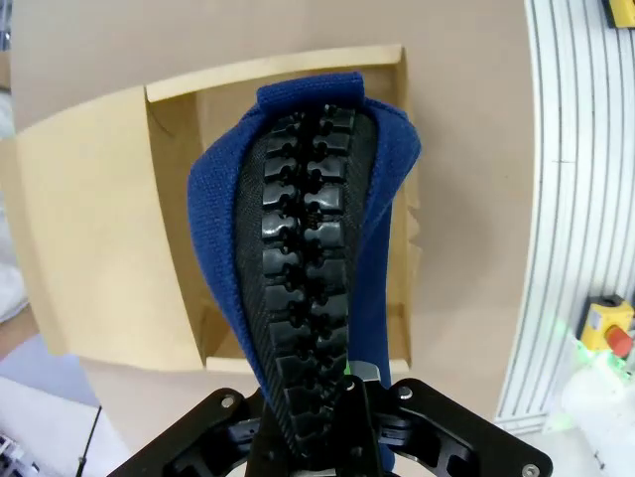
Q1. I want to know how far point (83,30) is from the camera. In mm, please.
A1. Roughly 279 millimeters

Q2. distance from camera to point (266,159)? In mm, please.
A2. Roughly 77 millimeters

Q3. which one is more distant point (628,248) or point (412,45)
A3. Point (628,248)

